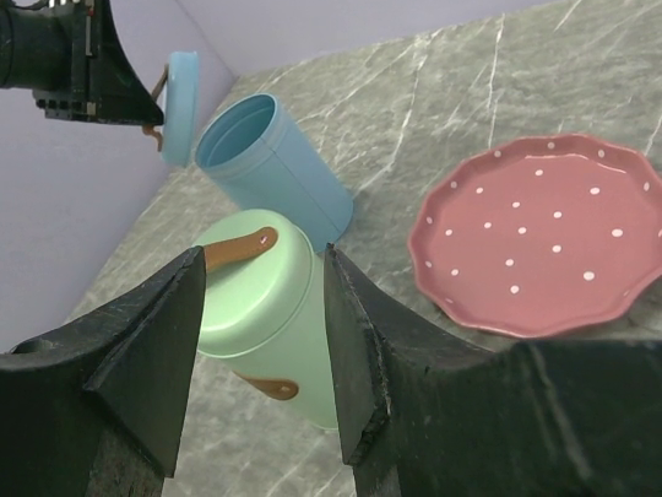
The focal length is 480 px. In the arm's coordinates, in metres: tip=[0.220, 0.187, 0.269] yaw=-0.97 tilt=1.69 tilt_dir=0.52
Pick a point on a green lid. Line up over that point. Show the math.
Green lid: pixel (251, 297)
Going straight down, the gripper lands at: (512, 489)
Gap right in the image ≈ -0.086 m
Gap up in the image ≈ 0.085 m
Image right, in the arm's axes = (cos(yaw), sin(yaw)) = (cos(-0.97), sin(-0.97)) = (0.565, -0.825)
Image up, in the arm's axes = (-sin(yaw), cos(yaw)) = (0.825, 0.565)
Move = gap right · image right + gap up · image up = -0.086 · (0.565, -0.825) + 0.085 · (0.825, 0.565) = (0.022, 0.119) m
New position = tip + move = (0.220, 0.187) + (0.022, 0.119) = (0.242, 0.306) m
Distance to move = √(0.022² + 0.119²) = 0.121 m
Lined up to begin with (within 0.02 m)? 0.121 ≥ 0.02, so no
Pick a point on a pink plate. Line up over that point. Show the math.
Pink plate: pixel (535, 244)
Going straight down, the gripper lands at: (512, 489)
Gap right in the image ≈ 0.075 m
Gap up in the image ≈ 0.164 m
Image right, in the arm's axes = (cos(yaw), sin(yaw)) = (cos(-0.97), sin(-0.97)) = (0.565, -0.825)
Image up, in the arm's axes = (-sin(yaw), cos(yaw)) = (0.825, 0.565)
Move = gap right · image right + gap up · image up = 0.075 · (0.565, -0.825) + 0.164 · (0.825, 0.565) = (0.178, 0.031) m
New position = tip + move = (0.220, 0.187) + (0.178, 0.031) = (0.398, 0.218) m
Distance to move = √(0.178² + 0.031²) = 0.181 m
Lined up to begin with (within 0.02 m)? 0.181 ≥ 0.02, so no
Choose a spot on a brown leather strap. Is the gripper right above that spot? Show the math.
Brown leather strap: pixel (243, 248)
Going straight down, the gripper lands at: (512, 489)
Gap right in the image ≈ -0.089 m
Gap up in the image ≈ 0.120 m
Image right, in the arm's axes = (cos(yaw), sin(yaw)) = (cos(-0.97), sin(-0.97)) = (0.565, -0.825)
Image up, in the arm's axes = (-sin(yaw), cos(yaw)) = (0.825, 0.565)
Move = gap right · image right + gap up · image up = -0.089 · (0.565, -0.825) + 0.120 · (0.825, 0.565) = (0.049, 0.141) m
New position = tip + move = (0.220, 0.187) + (0.049, 0.141) = (0.269, 0.328) m
Distance to move = √(0.049² + 0.141²) = 0.149 m
Lined up (within 0.02 m)? 0.149 ≥ 0.02, so no
